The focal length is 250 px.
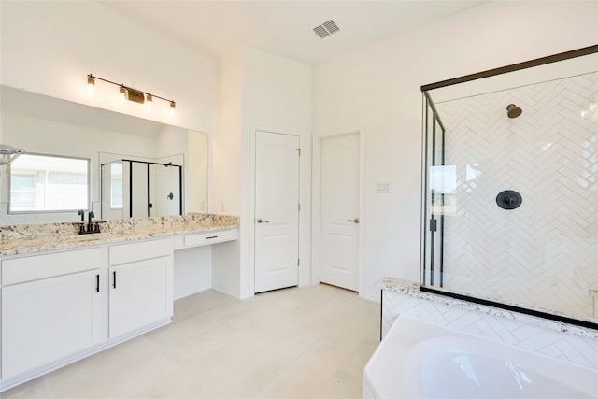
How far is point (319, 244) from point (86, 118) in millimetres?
2859

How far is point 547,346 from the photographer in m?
1.19

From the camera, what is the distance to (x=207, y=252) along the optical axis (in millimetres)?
3221

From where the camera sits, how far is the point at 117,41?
2385 millimetres

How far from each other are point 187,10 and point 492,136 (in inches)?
123

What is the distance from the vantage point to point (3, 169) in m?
1.81

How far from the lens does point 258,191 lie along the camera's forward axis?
3.03m

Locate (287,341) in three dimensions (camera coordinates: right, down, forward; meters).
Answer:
(-0.10, 1.18, 2.04)

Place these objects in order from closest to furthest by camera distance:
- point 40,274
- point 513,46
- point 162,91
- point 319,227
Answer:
point 40,274 < point 513,46 < point 162,91 < point 319,227

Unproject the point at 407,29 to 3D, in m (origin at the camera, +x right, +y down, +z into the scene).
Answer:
(1.18, -1.85, 2.66)

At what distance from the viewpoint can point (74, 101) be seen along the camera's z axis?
2152 mm

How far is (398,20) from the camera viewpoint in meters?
2.51

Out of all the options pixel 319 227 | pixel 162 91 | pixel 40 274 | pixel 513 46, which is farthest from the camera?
pixel 319 227

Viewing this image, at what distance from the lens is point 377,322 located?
2.37 metres

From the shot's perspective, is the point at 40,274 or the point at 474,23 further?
the point at 474,23

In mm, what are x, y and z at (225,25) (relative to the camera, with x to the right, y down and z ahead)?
(-769, -1822, 2570)

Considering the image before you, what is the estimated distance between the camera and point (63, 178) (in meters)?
2.08

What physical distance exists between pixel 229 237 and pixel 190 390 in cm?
152

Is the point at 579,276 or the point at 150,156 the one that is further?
the point at 150,156

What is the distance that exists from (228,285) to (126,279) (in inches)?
49.5

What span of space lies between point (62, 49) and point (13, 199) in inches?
51.1

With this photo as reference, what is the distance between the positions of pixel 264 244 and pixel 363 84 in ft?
7.63

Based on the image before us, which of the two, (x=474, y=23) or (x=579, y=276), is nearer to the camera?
(x=579, y=276)
